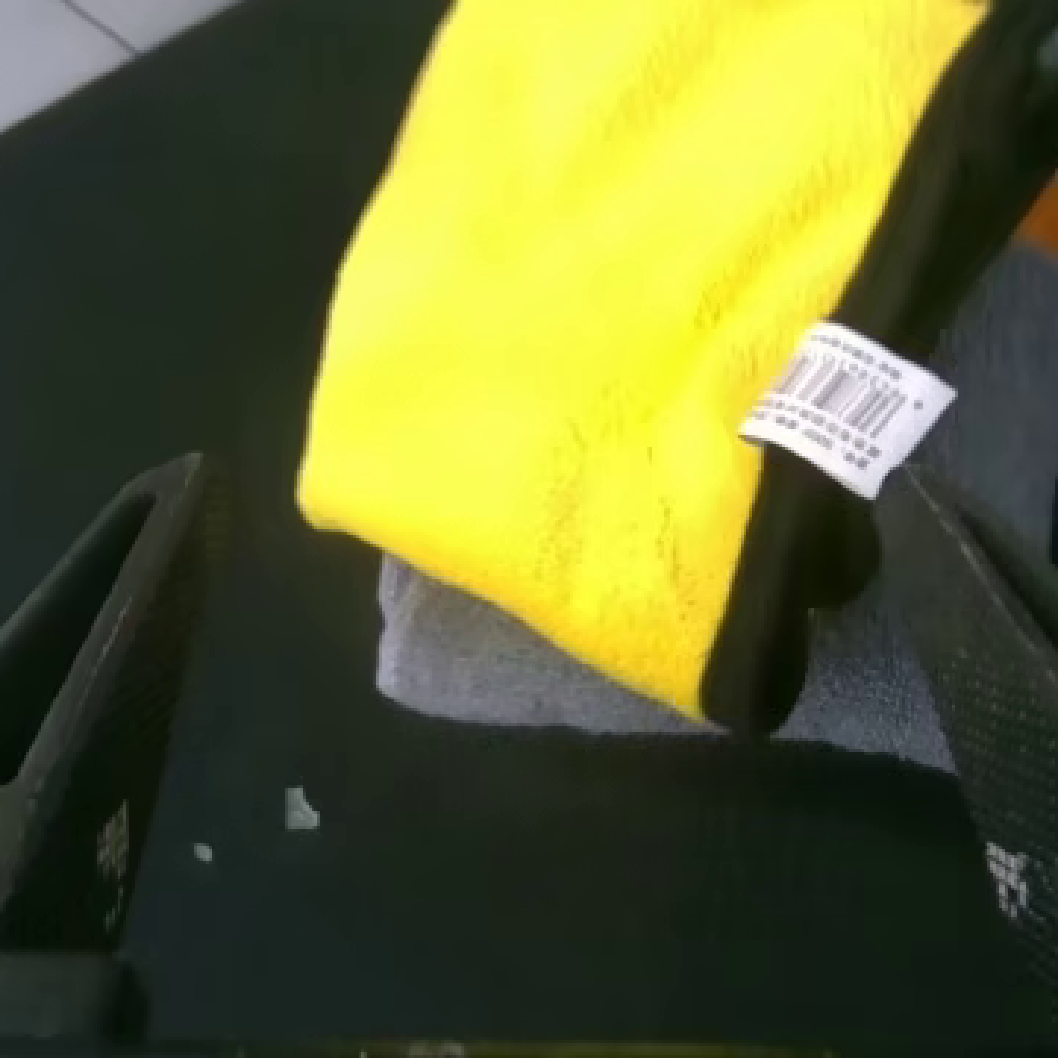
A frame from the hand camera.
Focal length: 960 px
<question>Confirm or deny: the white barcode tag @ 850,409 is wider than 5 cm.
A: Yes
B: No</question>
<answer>B</answer>
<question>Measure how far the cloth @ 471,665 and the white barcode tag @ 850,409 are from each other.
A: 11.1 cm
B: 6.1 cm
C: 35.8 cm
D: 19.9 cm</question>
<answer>A</answer>
